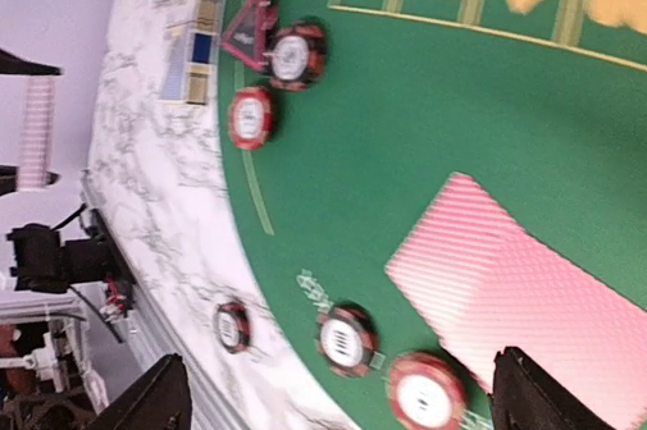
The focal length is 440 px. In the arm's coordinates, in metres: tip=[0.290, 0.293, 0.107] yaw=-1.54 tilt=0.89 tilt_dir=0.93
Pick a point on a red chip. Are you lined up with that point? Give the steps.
Red chip: pixel (250, 109)
Where the gripper would land if it went straight down: (510, 292)
Gap right in the picture ≈ -0.162 m
Gap up in the picture ≈ 0.092 m
Picture right, in the arm's axes = (cos(yaw), sin(yaw)) = (cos(-1.54), sin(-1.54)) = (0.031, -1.000)
Picture up, in the arm's axes = (-sin(yaw), cos(yaw)) = (1.000, 0.031)
Move = gap right × picture right + gap up × picture up = -0.162 × (0.031, -1.000) + 0.092 × (1.000, 0.031) = (0.087, 0.165) m
Target = tip + move = (0.290, 0.293) + (0.087, 0.165) = (0.377, 0.458) m
Length of the move = √(0.087² + 0.165²) = 0.187 m
Lined up (within 0.02 m)? 0.187 ≥ 0.02, so no
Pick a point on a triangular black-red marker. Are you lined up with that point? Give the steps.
Triangular black-red marker: pixel (250, 32)
Where the gripper would land if it went straight down: (510, 292)
Gap right in the picture ≈ -0.168 m
Gap up in the picture ≈ 0.145 m
Picture right, in the arm's axes = (cos(yaw), sin(yaw)) = (cos(-1.54), sin(-1.54)) = (0.031, -1.000)
Picture up, in the arm's axes = (-sin(yaw), cos(yaw)) = (1.000, 0.031)
Move = gap right × picture right + gap up × picture up = -0.168 × (0.031, -1.000) + 0.145 × (1.000, 0.031) = (0.140, 0.172) m
Target = tip + move = (0.290, 0.293) + (0.140, 0.172) = (0.430, 0.465) m
Length of the move = √(0.140² + 0.172²) = 0.222 m
Lined up (within 0.02 m)? 0.222 ≥ 0.02, so no
